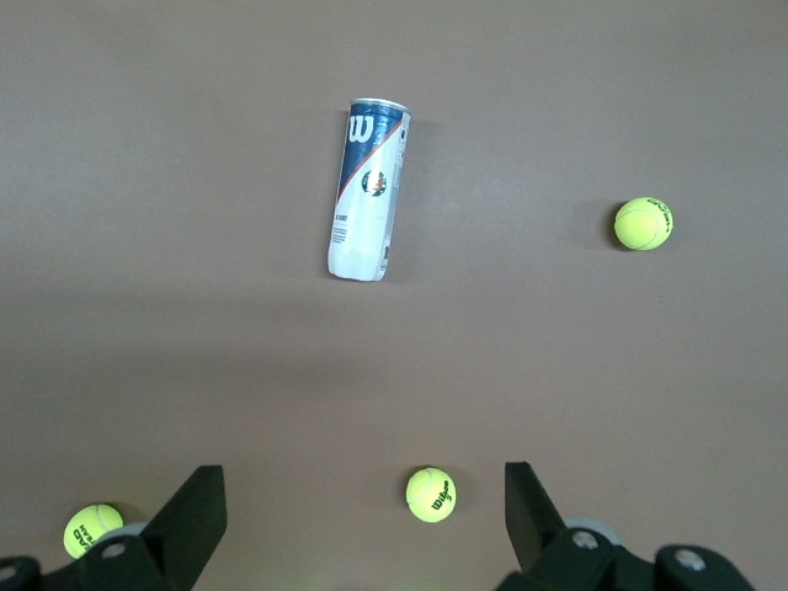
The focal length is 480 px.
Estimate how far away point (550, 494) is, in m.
0.69
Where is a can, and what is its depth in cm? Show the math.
Position in the image: (376, 138)
Endpoints: (355, 278), (382, 99)
Span in pixels = √((382 − 355)² + (278 − 99)²) = 181 px
Real span ≈ 20.8 cm
Distance = focal length × real span / span in pixels = 480 × 20.8 / 181 = 55.2 cm
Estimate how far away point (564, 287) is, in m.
0.64
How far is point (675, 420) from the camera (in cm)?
67.4
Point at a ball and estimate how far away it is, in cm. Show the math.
Position in the image: (644, 221)
Endpoints: (615, 224), (672, 224)
Span in pixels = 672 − 615 = 57 px
Real span ≈ 6.8 cm
Distance = focal length × real span / span in pixels = 480 × 6.8 / 57 = 57.3 cm
